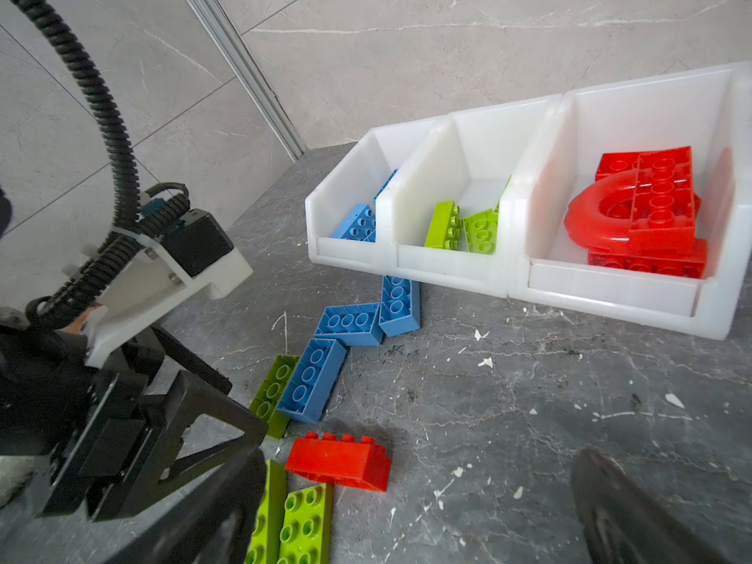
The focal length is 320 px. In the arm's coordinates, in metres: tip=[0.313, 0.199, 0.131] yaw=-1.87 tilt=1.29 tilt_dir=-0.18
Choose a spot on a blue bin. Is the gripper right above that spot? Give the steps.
Blue bin: at (348, 195)
Spot straight below the gripper: (494, 537)
Gap right in the image ≈ -0.115 m
Gap up in the image ≈ 0.320 m
Image right, in the arm's axes = (cos(yaw), sin(yaw)) = (cos(-1.87), sin(-1.87)) = (-0.295, -0.956)
Image up, in the arm's axes = (-sin(yaw), cos(yaw)) = (0.956, -0.295)
Move = gap right × image right + gap up × image up = -0.115 × (-0.295, -0.956) + 0.320 × (0.956, -0.295) = (0.340, 0.016) m
New position = tip + move = (0.313, 0.199) + (0.340, 0.016) = (0.653, 0.215) m
Distance to move = √(0.340² + 0.016²) = 0.340 m
Lined up (within 0.02 m)? 0.340 ≥ 0.02, so no
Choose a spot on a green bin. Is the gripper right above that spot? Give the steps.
Green bin: at (475, 146)
Spot straight below the gripper: (494, 537)
Gap right in the image ≈ 0.046 m (measured parallel to the ground, though from here the point appears left of the landing spot)
Gap up in the image ≈ 0.321 m
Image right, in the arm's axes = (cos(yaw), sin(yaw)) = (cos(-1.87), sin(-1.87)) = (-0.295, -0.956)
Image up, in the arm's axes = (-sin(yaw), cos(yaw)) = (0.956, -0.295)
Move = gap right × image right + gap up × image up = 0.046 × (-0.295, -0.956) + 0.321 × (0.956, -0.295) = (0.293, -0.139) m
New position = tip + move = (0.313, 0.199) + (0.293, -0.139) = (0.606, 0.060) m
Distance to move = √(0.293² + (-0.139)²) = 0.324 m
Lined up (within 0.02 m)? 0.324 ≥ 0.02, so no
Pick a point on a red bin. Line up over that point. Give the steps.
Red bin: at (637, 116)
Spot straight below the gripper: (494, 537)
Gap right in the image ≈ 0.175 m
Gap up in the image ≈ 0.241 m
Image right, in the arm's axes = (cos(yaw), sin(yaw)) = (cos(-1.87), sin(-1.87)) = (-0.295, -0.956)
Image up, in the arm's axes = (-sin(yaw), cos(yaw)) = (0.956, -0.295)
Move = gap right × image right + gap up × image up = 0.175 × (-0.295, -0.956) + 0.241 × (0.956, -0.295) = (0.179, -0.238) m
New position = tip + move = (0.313, 0.199) + (0.179, -0.238) = (0.492, -0.039) m
Distance to move = √(0.179² + (-0.238)²) = 0.298 m
Lined up before moving (within 0.02 m)? 0.298 ≥ 0.02, so no
